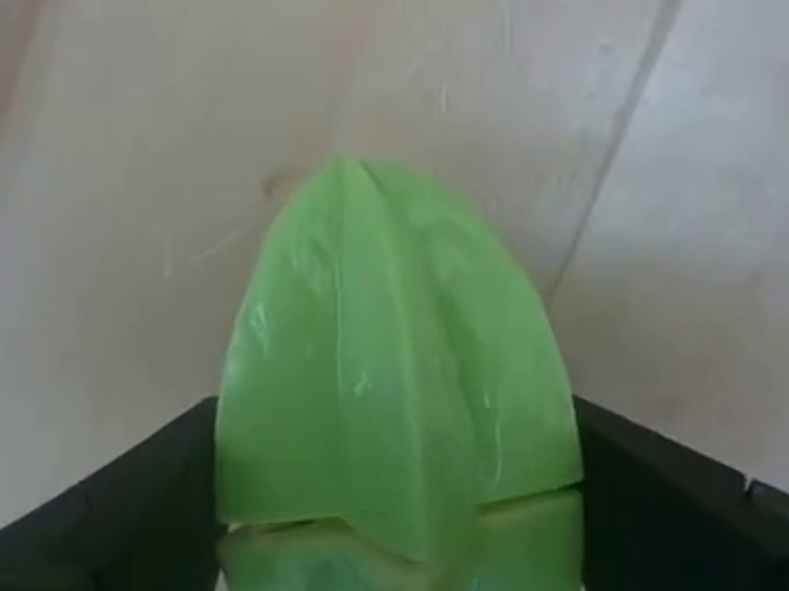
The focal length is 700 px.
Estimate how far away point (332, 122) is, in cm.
11.0
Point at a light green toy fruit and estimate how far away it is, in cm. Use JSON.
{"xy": [398, 449], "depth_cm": 8.3}
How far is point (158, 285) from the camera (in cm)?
11.7
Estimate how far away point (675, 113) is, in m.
0.106
